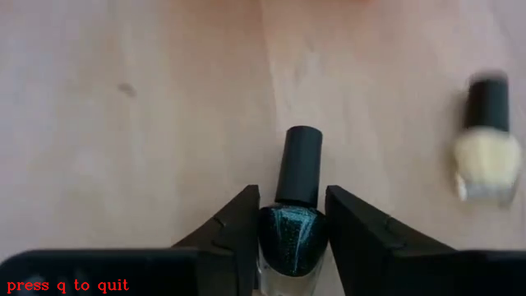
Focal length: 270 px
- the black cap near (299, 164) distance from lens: 9.3 cm.
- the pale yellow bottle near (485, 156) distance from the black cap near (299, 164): 8.0 cm.
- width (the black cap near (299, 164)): 1.4 cm.
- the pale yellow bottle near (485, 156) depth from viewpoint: 10.9 cm.
